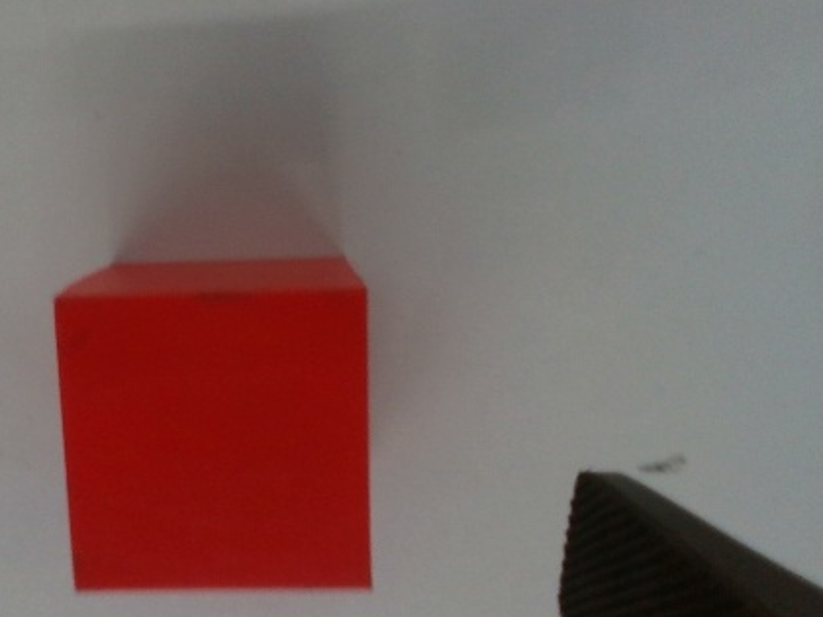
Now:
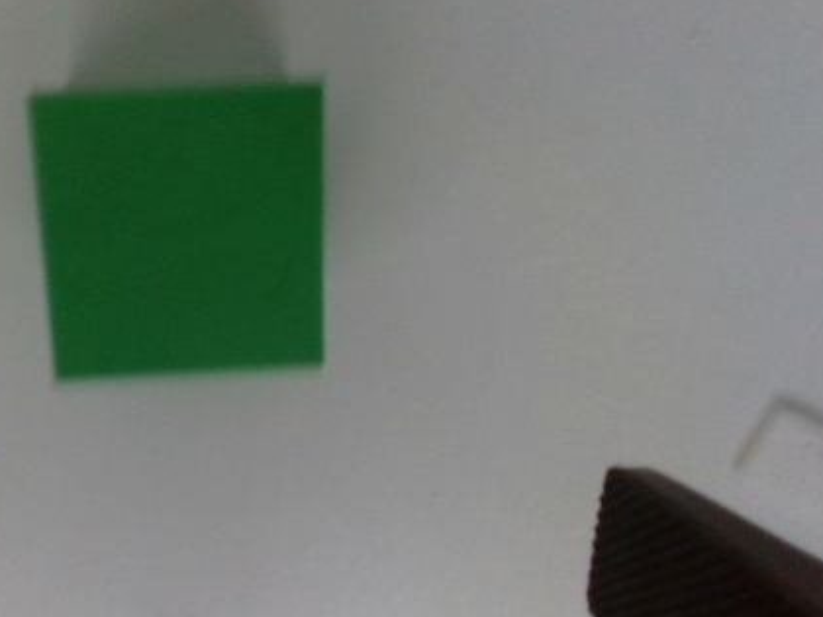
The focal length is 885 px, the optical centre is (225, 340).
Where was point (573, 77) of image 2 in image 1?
out of view
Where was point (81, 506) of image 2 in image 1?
out of view
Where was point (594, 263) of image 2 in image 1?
out of view
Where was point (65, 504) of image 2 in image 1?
out of view
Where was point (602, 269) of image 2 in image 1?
out of view
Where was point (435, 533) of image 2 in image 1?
out of view
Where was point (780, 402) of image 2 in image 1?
out of view
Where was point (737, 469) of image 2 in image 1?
out of view
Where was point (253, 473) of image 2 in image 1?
out of view
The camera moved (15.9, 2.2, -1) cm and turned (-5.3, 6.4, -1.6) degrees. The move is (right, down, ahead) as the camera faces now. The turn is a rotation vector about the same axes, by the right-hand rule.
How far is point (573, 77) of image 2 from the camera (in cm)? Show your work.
In image 1: out of view, so can't triangulate
Depth ≈ 20.3 cm
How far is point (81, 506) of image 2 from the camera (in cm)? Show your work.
In image 1: out of view, so can't triangulate
Depth ≈ 22.6 cm
